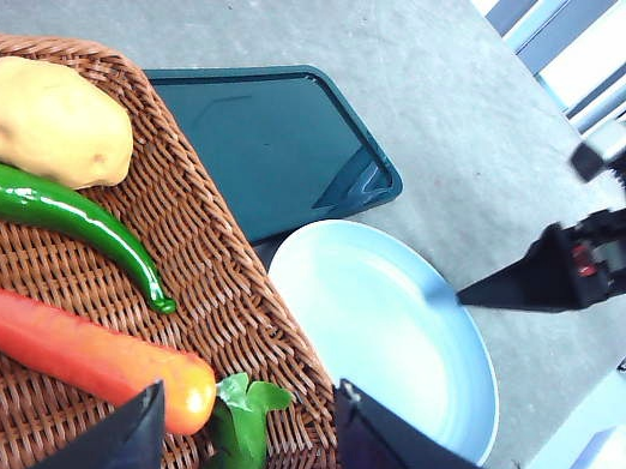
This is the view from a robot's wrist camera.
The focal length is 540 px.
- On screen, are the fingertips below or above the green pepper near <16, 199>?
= below
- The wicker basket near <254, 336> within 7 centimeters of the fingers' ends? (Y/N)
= N
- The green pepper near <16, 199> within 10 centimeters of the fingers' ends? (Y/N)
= N
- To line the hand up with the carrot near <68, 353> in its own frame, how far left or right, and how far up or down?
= 8.2 centimeters to the left / 4.1 centimeters down
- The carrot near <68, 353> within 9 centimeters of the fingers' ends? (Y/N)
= N
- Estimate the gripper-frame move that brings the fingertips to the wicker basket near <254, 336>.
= 0.2 centimeters to the right / 5.7 centimeters down / 15.4 centimeters forward
